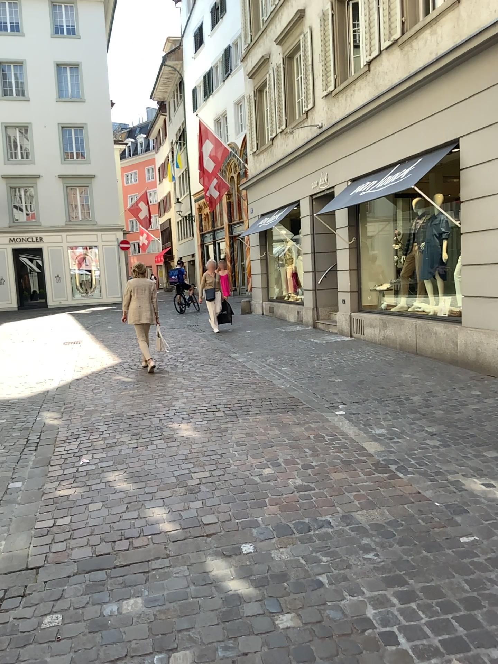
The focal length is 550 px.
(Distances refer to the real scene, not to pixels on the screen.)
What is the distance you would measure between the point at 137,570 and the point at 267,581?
0.68 metres

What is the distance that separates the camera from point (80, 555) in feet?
9.87

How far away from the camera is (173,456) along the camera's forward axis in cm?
439

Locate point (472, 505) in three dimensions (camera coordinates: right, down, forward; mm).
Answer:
(1355, 1073, 3381)

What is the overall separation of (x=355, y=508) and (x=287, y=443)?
127cm

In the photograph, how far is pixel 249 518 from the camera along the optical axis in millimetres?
3293

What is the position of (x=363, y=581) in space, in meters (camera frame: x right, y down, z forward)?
(0.53, 1.18, 2.61)

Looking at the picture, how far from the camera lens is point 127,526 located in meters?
3.29

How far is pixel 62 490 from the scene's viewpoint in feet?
12.7

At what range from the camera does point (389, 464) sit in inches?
161

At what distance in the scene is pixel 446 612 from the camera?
2.36 m

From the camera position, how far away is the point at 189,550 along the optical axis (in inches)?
117

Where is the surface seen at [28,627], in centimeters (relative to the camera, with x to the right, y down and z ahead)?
(-96, 129, 241)

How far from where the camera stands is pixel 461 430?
4809 mm
